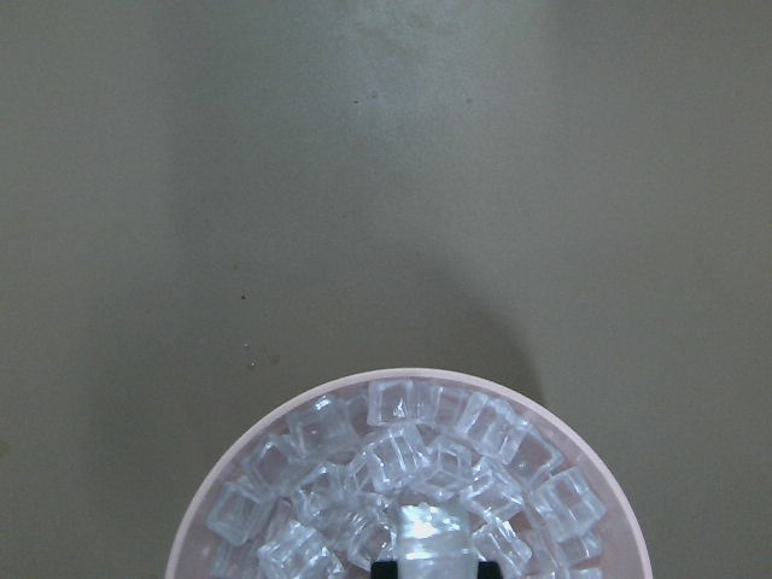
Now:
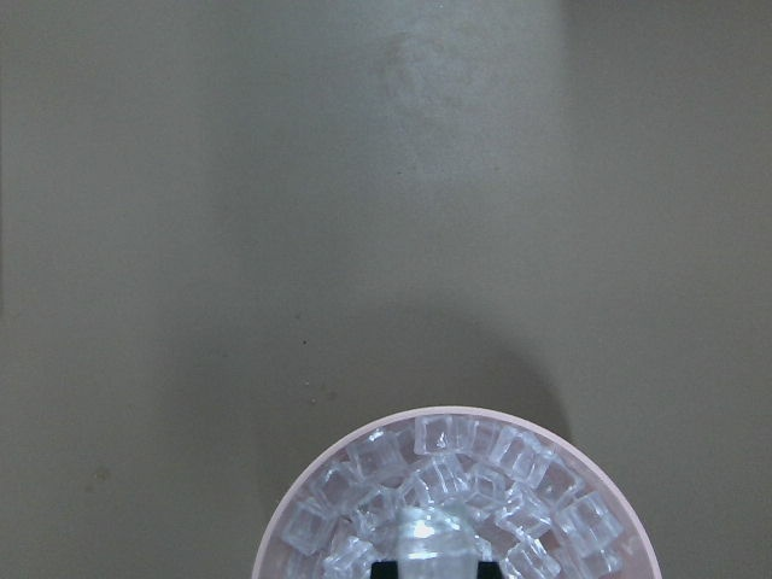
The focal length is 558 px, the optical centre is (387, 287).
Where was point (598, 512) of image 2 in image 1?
[578, 490]
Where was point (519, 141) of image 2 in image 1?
[495, 70]
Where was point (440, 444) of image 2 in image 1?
[398, 413]
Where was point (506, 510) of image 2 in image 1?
[472, 489]
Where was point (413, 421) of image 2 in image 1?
[366, 387]
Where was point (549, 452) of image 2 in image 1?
[524, 423]
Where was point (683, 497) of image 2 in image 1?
[662, 471]
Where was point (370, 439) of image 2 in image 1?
[316, 408]
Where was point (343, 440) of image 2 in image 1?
[282, 408]
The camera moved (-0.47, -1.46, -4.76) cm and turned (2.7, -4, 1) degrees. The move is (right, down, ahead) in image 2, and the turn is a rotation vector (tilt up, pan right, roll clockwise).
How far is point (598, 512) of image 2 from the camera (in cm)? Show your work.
In image 1: (578, 490)
Lens distortion: small
Corrected for the turn = (578, 490) rotated by (-2.7, 4, -1) degrees = (631, 523)
Disparity in x = 631 - 598 = 33 px
Pixels from centre = 631 - 387 = 244 px
Depth = (focal length * move right - pixels from centre * move ahead) / disparity = (558 * (-0.47) - 244 * (-4.76)) / 33 = (-262.26 - (-1161.44)) / 33 = 899.18 / 33 = 27.2 cm
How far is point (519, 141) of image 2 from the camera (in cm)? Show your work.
In image 1: (495, 70)
Lens distortion: small
Corrected for the turn = (495, 70) rotated by (-2.7, 4, -1) degrees = (530, 94)
Disparity in y = 94 - 141 = -47 px
Pixels from centre = 94 - 287 = -193 px
Depth = (focal length * move down - pixels from centre * move ahead) / disparity = (558 * (-1.46) - (-193) * (-4.76)) / (-47) = (-814.68 - 918.68) / (-47) = -1733.36 / (-47) = 36.9 cm
